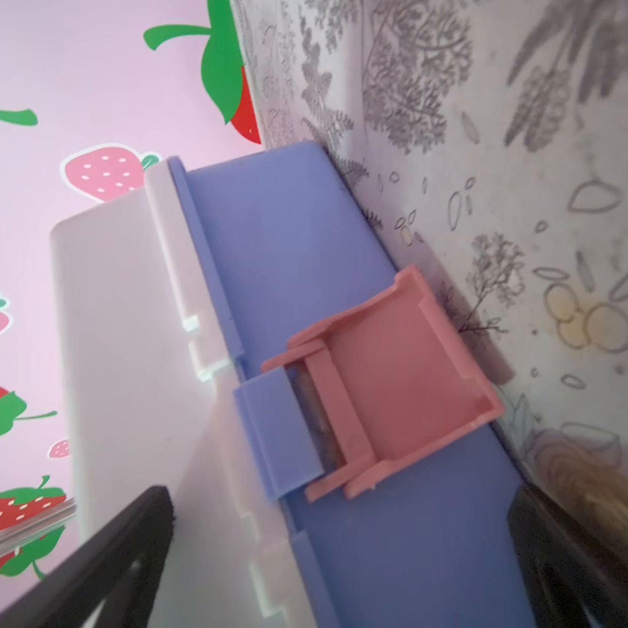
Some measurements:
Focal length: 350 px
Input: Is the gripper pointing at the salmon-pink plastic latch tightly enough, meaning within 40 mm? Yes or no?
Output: Yes
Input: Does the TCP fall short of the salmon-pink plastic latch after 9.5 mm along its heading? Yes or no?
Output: Yes
